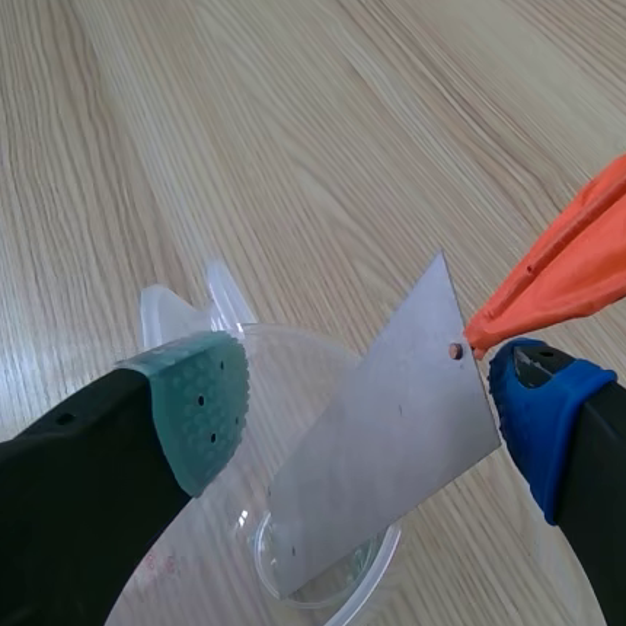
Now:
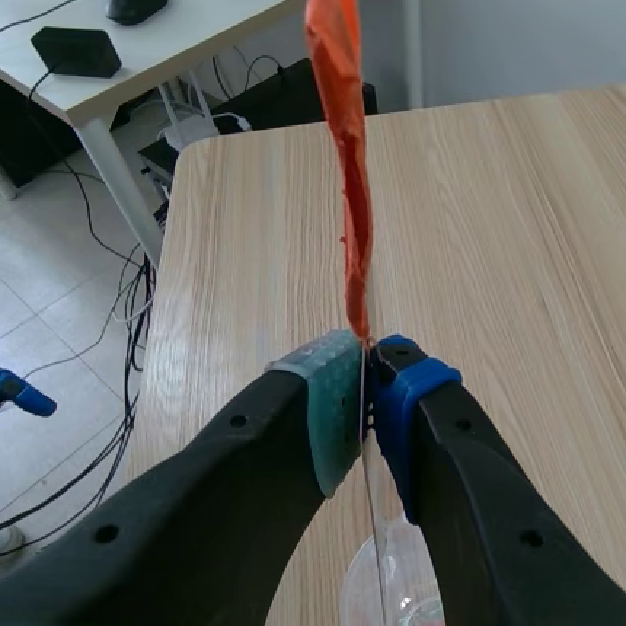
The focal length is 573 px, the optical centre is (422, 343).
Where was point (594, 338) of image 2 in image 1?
[432, 91]
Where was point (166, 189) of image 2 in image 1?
out of view
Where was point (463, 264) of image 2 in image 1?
[237, 60]
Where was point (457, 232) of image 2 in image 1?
[220, 26]
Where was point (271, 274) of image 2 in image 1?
out of view
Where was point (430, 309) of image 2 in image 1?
[203, 125]
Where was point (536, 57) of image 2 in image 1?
out of view
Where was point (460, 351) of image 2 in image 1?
[257, 162]
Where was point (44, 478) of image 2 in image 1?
out of view
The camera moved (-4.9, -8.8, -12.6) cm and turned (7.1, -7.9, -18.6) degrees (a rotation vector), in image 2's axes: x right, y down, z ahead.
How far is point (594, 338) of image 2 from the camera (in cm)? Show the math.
Match in image 1: (432, 91)
Lens distortion: small
Without the rotation = (432, 91) rotated by (-7.1, 7.9, 18.6) degrees = (576, 195)
Parallax in y = 195 - 338 = -143 px
Pixels from centre = 195 - 343 = -148 px
Depth = (focal length · move down - pixels from centre · move ahead) / parallax = (573 · (-8.8) - (-148) · (-12.6)) / (-143) = (-5042.4 - 1864.8) / (-143) = -6907.2 / (-143) = 48.3 cm
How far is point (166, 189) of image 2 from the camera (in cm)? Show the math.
Match in image 1: out of view, so can't triangulate
Estimated depth ≈ 111.0 cm
